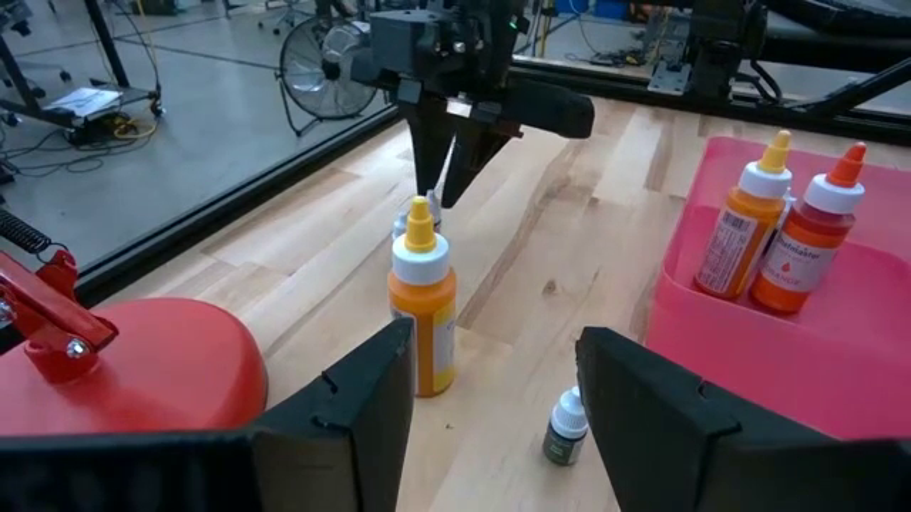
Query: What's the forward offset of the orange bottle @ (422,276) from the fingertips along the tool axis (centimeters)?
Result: Along the tool axis, the orange bottle @ (422,276) sits beyond the tool tip by 10.9 centimeters.
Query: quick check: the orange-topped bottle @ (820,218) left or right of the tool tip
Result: To grasp the orange-topped bottle @ (820,218), the jaws have to slide right.
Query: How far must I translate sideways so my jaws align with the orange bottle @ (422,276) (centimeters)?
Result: I need to move sideways to line up with the orange bottle @ (422,276), and the move is 2.9 centimeters left.
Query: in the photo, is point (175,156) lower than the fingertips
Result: No.
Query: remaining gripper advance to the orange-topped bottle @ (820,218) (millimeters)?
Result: The along-axis distance from the fingertips to the orange-topped bottle @ (820,218) works out to 191 millimeters.
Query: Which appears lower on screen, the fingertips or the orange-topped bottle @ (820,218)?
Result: The fingertips are lower in the photo.
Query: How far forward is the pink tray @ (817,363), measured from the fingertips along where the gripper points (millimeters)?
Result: Ignoring sideways offset, the pink tray @ (817,363) is ahead of the fingertips along the gripper's axis by 115 millimeters.
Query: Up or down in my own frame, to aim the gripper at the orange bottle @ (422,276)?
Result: For pointing at the orange bottle @ (422,276), the required vertical shift in the end effector's frame is down.
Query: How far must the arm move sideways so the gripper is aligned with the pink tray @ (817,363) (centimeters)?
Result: Lining my fingers up with the pink tray @ (817,363) takes a sideways move of 18.1 centimeters right.
